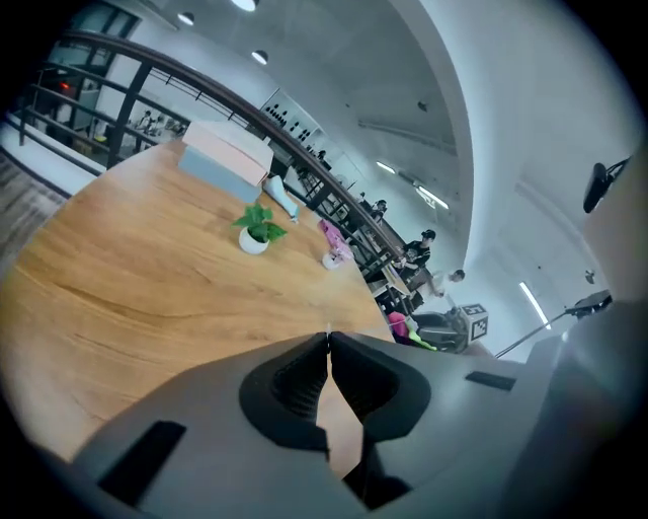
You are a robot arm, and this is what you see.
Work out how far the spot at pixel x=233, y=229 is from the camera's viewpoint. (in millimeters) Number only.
314
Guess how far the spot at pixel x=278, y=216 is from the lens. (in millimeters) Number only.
525
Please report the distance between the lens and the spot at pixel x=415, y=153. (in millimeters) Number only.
3498
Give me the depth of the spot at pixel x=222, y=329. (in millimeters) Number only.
178
